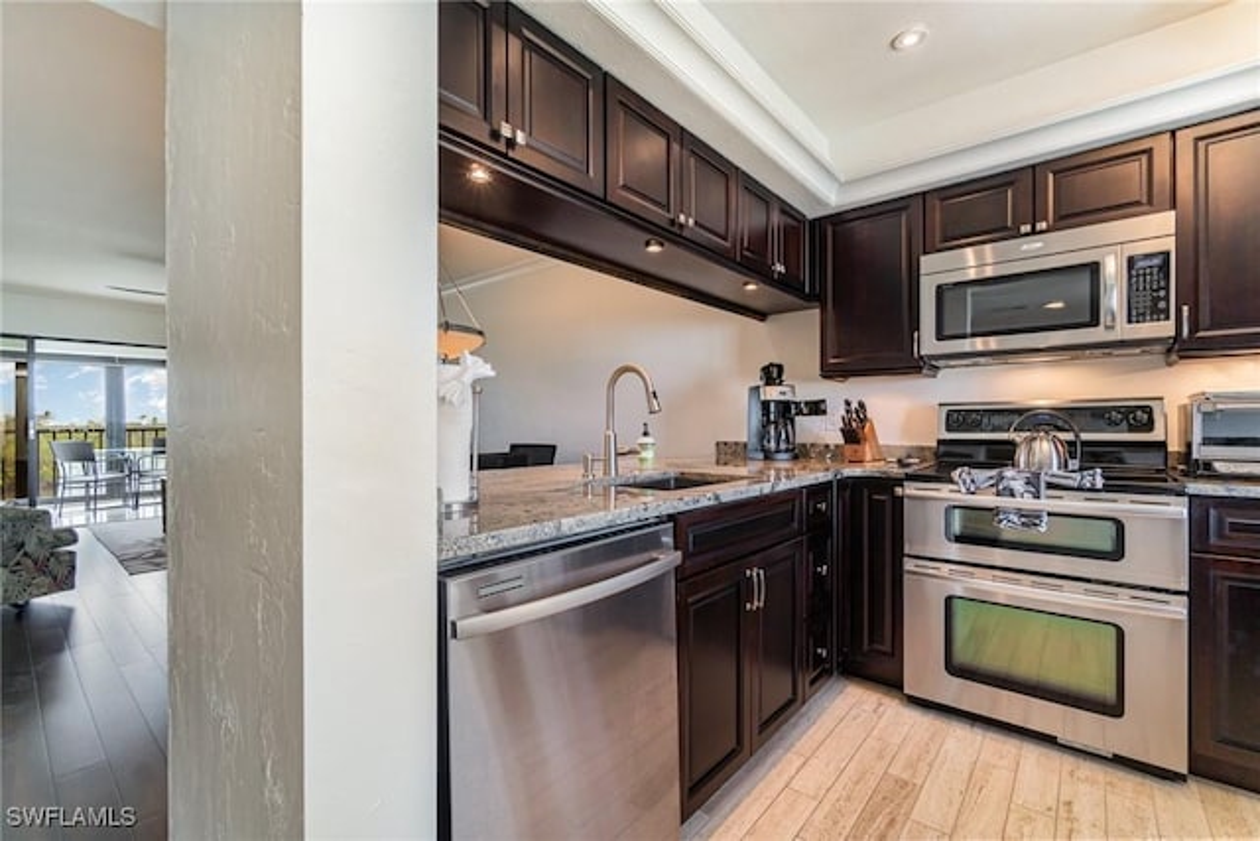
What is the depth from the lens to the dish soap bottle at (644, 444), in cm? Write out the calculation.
Edges: (646, 421), (645, 467)
Real size across the line of sight ≈ 19.2 cm
Size in pixels = √((646 - 645)² + (467 - 421)²) = 46 px
Focal length ≈ 550 px
Distance = focal length · real size / size in pixels = 550 · 19.2 / 46 = 229.6 cm
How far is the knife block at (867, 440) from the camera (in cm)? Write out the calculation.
Edges: (868, 419), (868, 462)
Real size across the line of sight ≈ 21.3 cm
Size in pixels = 462 - 419 = 43 px
Distance = focal length · real size / size in pixels = 550 · 21.3 / 43 = 272.4 cm
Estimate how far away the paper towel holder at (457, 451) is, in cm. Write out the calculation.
Edges: (463, 389), (463, 518)
Real size across the line of sight ≈ 30.8 cm
Size in pixels = 518 - 389 = 129 px
Distance = focal length · real size / size in pixels = 550 · 30.8 / 129 = 131.3 cm
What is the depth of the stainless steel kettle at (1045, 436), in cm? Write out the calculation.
Edges: (1010, 435), (1081, 435)
Real size across the line of sight ≈ 26.5 cm
Size in pixels = 1081 - 1010 = 71 px
Distance = focal length · real size / size in pixels = 550 · 26.5 / 71 = 205.3 cm
